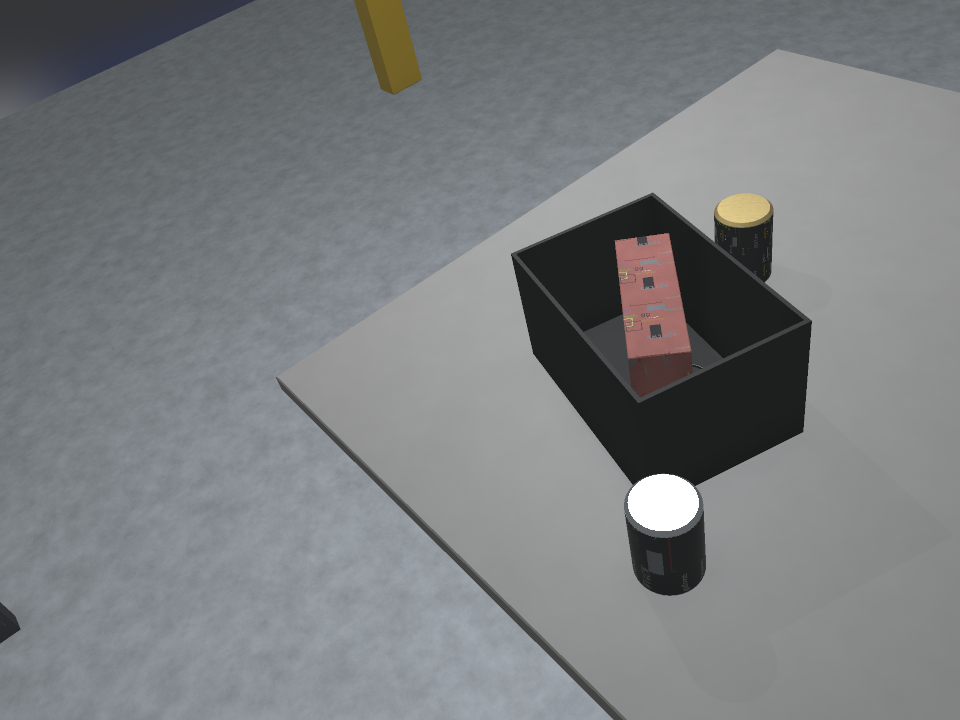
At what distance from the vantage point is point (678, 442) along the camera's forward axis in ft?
2.917

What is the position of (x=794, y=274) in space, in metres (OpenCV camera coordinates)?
(0.428, -0.116, 1.164)

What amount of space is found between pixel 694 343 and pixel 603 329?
124mm

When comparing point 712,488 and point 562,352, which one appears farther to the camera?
point 562,352

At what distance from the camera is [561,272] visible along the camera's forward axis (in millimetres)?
1086

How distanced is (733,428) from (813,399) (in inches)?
5.99

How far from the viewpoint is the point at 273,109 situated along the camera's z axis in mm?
3905

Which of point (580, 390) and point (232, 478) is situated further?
point (232, 478)

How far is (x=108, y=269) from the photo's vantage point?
3.178 meters

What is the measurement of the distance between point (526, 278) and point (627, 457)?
0.245 metres

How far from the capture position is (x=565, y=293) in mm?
1110

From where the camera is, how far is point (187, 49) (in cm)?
471.0

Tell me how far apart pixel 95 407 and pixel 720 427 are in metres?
2.219

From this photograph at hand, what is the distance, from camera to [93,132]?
4.141 metres

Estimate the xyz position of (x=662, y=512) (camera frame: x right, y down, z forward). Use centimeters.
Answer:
(17.1, 14.3, 80.2)

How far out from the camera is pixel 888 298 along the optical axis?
1.096 m

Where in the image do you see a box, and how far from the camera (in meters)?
(652,313), 0.922 meters
